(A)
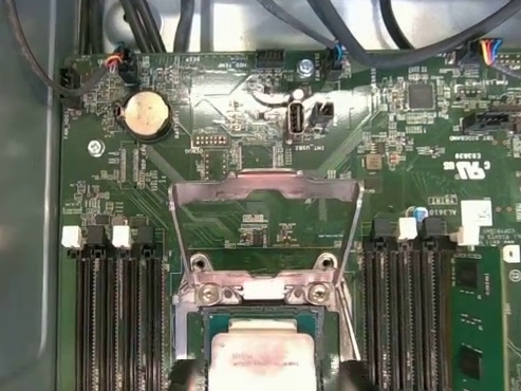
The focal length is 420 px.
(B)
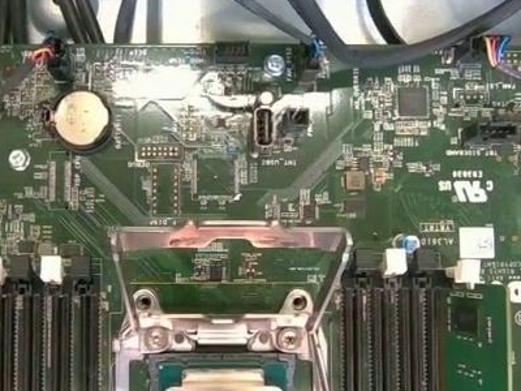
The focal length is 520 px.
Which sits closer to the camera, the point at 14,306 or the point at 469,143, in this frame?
The point at 14,306.

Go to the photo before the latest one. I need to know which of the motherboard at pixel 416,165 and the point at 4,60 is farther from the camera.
The motherboard at pixel 416,165.

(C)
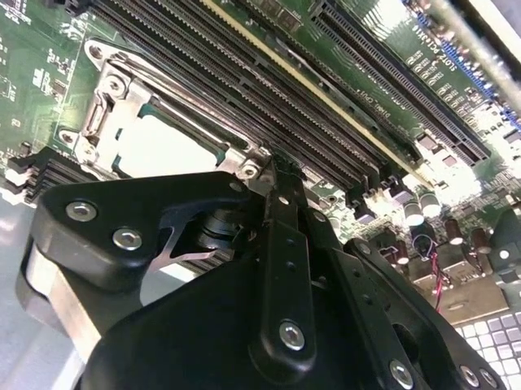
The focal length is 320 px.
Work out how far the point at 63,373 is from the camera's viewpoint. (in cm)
About 16.5 cm.

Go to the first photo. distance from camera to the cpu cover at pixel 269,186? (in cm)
About 18.6 cm.

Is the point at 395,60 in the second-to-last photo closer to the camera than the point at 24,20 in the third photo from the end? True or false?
False.

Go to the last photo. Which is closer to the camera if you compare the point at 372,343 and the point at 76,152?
The point at 372,343.

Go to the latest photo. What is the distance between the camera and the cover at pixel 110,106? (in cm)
About 14.3 cm.

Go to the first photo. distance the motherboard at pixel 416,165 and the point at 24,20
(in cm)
About 17.2 cm.

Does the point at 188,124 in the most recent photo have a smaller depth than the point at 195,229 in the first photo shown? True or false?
True.

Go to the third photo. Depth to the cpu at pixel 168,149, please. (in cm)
About 15.1 cm.

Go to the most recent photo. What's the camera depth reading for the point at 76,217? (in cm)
About 6.9 cm.

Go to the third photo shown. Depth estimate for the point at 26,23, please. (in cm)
About 12.7 cm.

